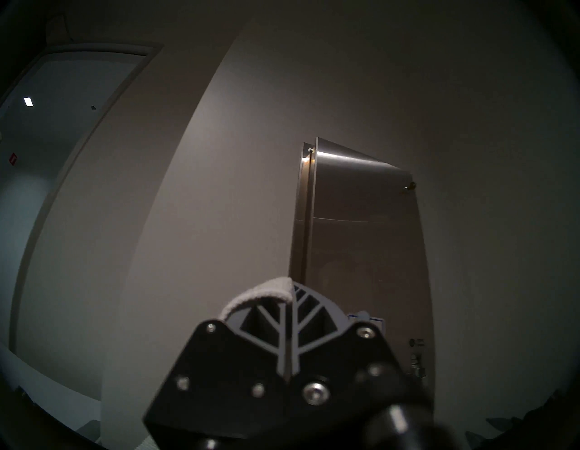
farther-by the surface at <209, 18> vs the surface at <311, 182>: 646 millimetres
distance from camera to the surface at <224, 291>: 382 millimetres
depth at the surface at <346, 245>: 439 millimetres
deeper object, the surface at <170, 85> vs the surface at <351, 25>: The surface at <351, 25>
